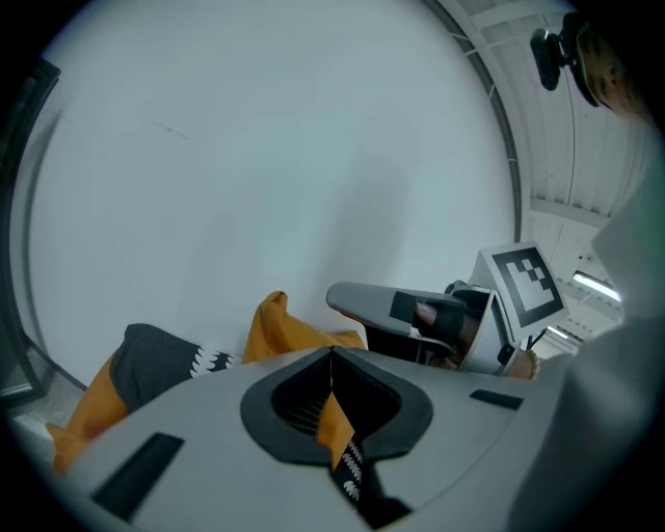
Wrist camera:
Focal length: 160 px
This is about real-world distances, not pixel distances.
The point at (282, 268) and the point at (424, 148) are 53.6 cm apart.
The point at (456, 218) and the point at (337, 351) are 73.0 cm apart.
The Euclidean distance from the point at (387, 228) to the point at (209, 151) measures 41.7 cm.
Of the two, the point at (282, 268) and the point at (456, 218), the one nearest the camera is the point at (282, 268).
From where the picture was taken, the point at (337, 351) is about 9.6 cm away.
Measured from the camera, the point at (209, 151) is 18.9 cm away.
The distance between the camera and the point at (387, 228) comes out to 39.0 cm.
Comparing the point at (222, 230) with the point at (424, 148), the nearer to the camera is the point at (222, 230).
